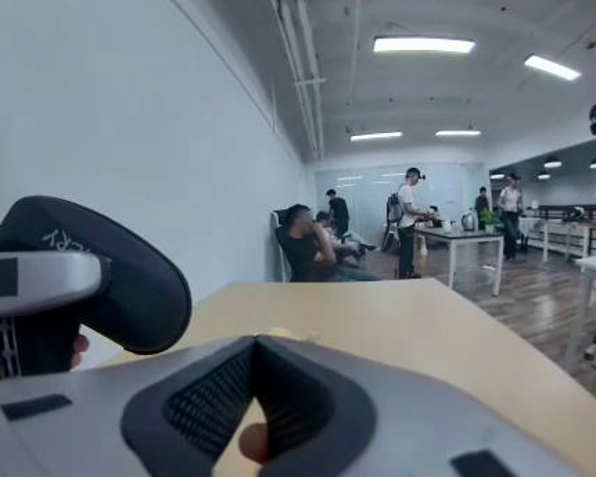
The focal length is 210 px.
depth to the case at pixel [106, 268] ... 0.08 meters
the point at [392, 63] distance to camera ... 2.70 meters
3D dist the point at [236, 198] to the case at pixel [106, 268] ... 1.19 meters
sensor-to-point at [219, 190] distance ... 1.02 meters
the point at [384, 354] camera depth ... 0.44 meters
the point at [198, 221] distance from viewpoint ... 0.83 meters
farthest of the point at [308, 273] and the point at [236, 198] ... The point at [308, 273]
